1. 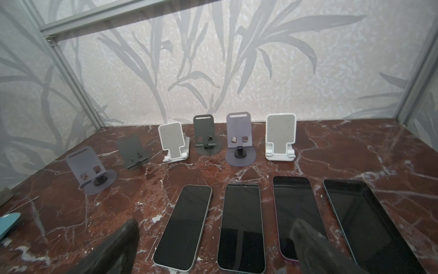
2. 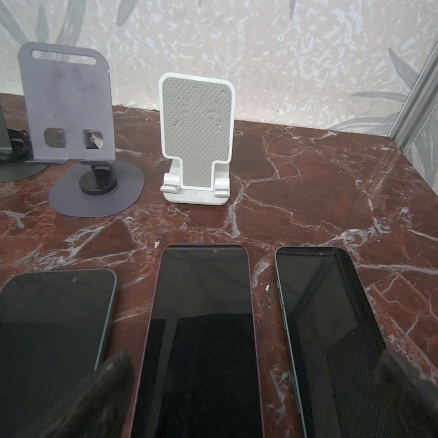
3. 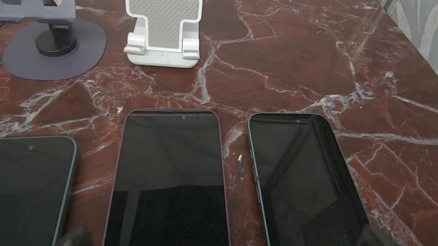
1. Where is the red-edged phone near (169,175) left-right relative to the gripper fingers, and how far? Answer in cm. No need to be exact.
3 centimetres to the left.
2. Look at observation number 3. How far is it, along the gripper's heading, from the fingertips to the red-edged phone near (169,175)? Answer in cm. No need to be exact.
7 centimetres.
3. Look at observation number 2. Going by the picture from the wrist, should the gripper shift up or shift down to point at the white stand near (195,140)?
Up.
